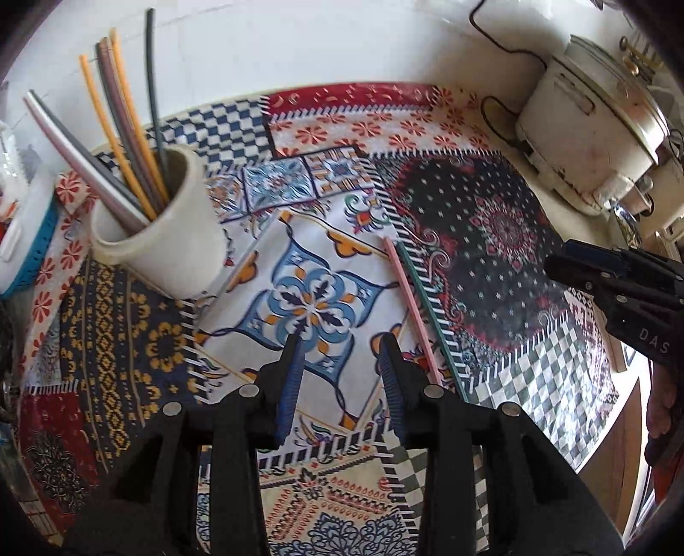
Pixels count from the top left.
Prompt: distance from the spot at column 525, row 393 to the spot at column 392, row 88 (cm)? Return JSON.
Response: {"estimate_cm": 40.1}

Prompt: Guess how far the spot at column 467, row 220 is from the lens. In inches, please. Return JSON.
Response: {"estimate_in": 10.3}

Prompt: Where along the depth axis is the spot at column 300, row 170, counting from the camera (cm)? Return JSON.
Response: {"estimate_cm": 26.0}

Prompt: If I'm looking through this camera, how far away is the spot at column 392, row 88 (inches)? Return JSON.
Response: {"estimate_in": 11.5}

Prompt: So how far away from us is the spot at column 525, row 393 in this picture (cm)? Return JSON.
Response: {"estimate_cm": 18.8}

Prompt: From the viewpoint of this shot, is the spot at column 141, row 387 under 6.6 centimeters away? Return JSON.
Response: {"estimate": false}

